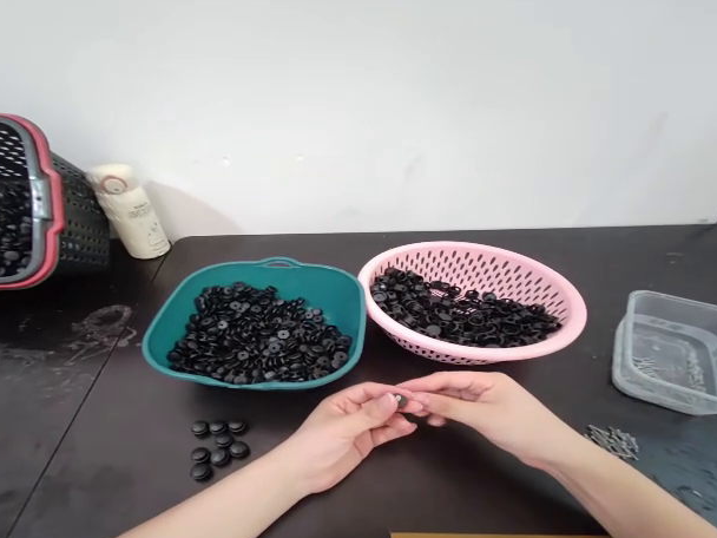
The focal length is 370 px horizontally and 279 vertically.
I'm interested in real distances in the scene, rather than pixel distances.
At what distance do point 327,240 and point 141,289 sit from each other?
13.12 inches

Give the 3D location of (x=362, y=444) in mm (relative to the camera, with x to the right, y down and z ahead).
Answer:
(3, 206, 314)

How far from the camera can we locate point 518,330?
0.428 meters

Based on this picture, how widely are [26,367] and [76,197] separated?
292 millimetres

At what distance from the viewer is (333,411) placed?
0.304 m

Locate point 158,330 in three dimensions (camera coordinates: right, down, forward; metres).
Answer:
(-0.203, 0.082, 0.348)

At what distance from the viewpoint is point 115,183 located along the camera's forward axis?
1.540 ft

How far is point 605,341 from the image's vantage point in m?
0.481

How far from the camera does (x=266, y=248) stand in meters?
0.666

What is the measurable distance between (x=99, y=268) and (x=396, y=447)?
54.6 centimetres

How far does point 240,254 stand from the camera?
2.168ft

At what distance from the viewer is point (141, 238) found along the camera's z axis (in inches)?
21.38

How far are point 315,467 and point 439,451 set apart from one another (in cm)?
17.4

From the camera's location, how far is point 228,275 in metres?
0.454

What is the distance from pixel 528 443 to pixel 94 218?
0.617 meters

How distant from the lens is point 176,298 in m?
0.385

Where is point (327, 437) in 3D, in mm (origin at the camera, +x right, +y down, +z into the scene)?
(-24, 174, 273)
